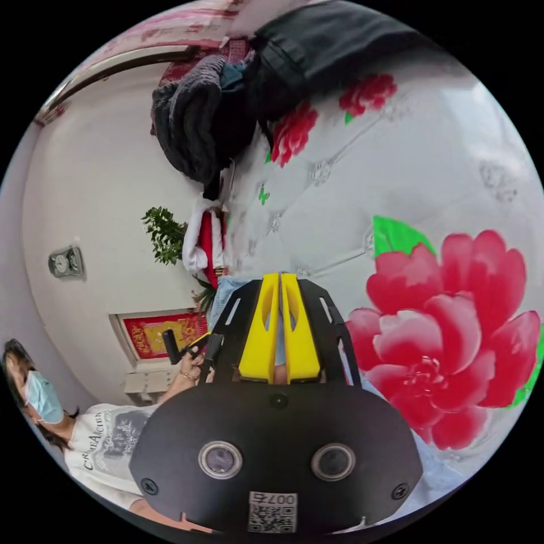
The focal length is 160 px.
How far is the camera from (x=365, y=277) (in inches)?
7.19

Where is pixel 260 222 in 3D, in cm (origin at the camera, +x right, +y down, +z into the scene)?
(-2.8, -16.3, 45.9)

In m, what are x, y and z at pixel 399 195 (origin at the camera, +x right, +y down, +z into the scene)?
(0.146, -0.092, 0.129)

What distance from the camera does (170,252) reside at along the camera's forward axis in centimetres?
124.3

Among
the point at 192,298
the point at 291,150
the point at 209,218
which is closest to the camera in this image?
the point at 291,150

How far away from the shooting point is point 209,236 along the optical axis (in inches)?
35.69

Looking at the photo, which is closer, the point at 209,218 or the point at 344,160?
the point at 344,160

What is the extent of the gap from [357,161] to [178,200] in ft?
6.233

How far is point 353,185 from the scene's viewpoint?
0.184 metres

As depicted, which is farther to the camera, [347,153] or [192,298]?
[192,298]

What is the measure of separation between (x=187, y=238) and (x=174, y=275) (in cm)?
121.8

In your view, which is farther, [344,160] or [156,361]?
[156,361]

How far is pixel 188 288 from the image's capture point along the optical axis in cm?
197.6

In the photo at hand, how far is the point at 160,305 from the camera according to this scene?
1891 millimetres

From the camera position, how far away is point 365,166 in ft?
0.521

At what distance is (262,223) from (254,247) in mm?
92

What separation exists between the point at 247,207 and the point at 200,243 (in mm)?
518

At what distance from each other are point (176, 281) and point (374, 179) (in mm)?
2193

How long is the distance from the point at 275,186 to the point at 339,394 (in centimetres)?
42.8

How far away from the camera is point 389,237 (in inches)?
5.91

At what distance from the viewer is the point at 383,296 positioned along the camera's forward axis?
16.0cm

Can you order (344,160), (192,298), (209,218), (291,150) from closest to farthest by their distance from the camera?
1. (344,160)
2. (291,150)
3. (209,218)
4. (192,298)

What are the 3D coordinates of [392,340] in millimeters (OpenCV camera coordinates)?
(144, 73, 145)
